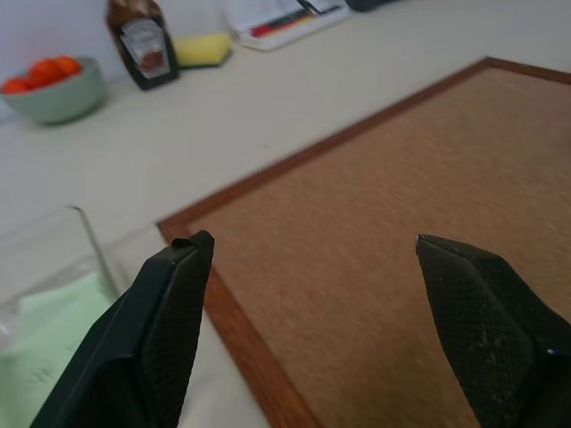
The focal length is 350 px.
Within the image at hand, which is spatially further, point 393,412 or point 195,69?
point 195,69

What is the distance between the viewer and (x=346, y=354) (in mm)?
174

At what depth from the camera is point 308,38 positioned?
0.581 metres

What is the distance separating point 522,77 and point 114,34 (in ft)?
1.657

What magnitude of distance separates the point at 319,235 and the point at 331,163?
0.270 feet

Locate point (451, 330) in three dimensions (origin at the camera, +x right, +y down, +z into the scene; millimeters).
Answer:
(40, 27, 85)

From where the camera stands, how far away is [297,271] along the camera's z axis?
217 mm

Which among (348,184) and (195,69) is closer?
(348,184)

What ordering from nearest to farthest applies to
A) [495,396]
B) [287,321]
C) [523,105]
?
[495,396] → [287,321] → [523,105]

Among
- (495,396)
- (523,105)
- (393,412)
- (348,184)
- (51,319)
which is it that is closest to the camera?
(495,396)

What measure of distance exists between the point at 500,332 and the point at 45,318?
246 mm

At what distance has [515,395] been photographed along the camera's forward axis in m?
0.062

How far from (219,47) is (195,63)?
0.045m

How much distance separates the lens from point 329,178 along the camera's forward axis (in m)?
0.279

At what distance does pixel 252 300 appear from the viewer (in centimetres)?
20.7

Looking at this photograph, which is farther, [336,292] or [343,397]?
[336,292]

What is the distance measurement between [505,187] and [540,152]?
2.10 inches

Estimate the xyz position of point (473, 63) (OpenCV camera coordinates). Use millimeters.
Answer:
(209, -171, 386)

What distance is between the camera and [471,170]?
0.257 metres

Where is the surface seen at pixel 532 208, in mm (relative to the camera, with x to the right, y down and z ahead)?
(157, -6, 222)

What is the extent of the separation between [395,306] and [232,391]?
96 mm

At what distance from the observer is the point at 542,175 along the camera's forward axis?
241mm

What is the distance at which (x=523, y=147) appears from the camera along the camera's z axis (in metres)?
0.267
